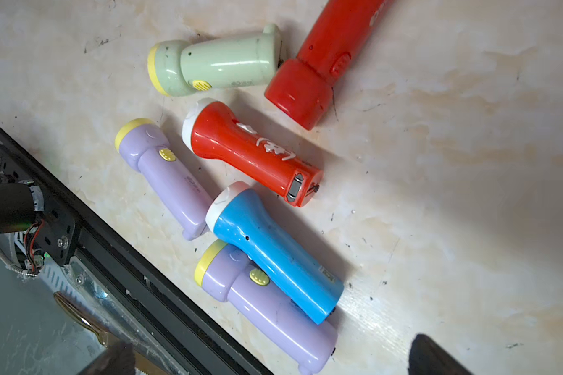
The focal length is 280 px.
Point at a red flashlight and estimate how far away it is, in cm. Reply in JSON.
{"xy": [215, 135], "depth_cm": 22.7}
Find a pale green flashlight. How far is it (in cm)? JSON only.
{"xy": [238, 61], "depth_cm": 22.6}
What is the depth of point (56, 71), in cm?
38.7
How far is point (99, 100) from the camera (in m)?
0.35
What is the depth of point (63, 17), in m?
0.38
